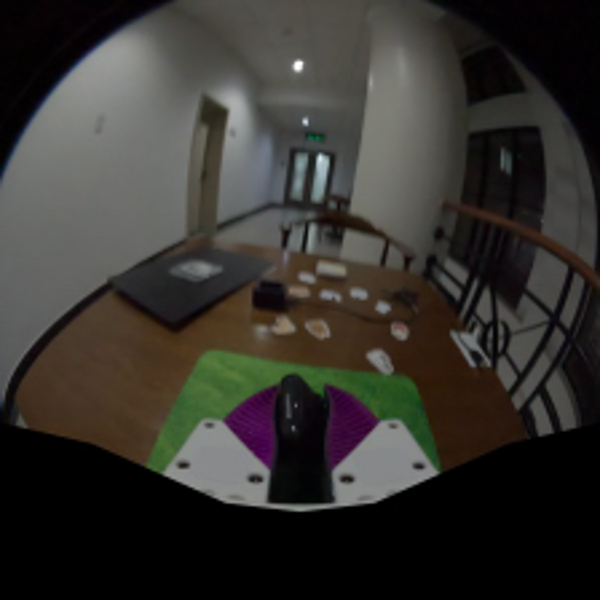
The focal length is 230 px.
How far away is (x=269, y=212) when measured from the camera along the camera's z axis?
5.794 meters

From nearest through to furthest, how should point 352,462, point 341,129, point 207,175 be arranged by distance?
point 352,462 < point 207,175 < point 341,129

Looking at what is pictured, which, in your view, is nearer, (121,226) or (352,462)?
(352,462)

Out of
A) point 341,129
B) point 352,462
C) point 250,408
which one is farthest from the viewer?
point 341,129

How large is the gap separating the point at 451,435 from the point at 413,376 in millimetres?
101

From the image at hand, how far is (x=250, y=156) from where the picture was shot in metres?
4.014

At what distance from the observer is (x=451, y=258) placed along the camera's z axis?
473.7 centimetres

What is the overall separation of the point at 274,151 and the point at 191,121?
4.145m

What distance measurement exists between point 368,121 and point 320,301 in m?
1.676

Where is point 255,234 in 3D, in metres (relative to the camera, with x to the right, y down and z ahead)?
(-0.717, -1.042, 3.630)

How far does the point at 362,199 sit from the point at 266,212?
15.219 feet

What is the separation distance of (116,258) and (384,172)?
88.49 inches

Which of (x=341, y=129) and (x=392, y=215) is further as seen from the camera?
(x=341, y=129)

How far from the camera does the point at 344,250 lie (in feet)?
6.244

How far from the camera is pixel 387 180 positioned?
1.332m

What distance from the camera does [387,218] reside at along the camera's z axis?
4.640ft

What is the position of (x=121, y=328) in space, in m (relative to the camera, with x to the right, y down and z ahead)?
(-0.254, 0.041, 0.259)

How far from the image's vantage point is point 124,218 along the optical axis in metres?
1.523

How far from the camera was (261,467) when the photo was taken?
0.228 ft

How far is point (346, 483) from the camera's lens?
0.202 feet

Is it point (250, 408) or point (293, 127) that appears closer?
point (250, 408)

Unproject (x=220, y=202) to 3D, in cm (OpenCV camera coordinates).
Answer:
(-129.9, -158.5, 345.4)

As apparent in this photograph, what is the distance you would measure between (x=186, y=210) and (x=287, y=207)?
447.0cm
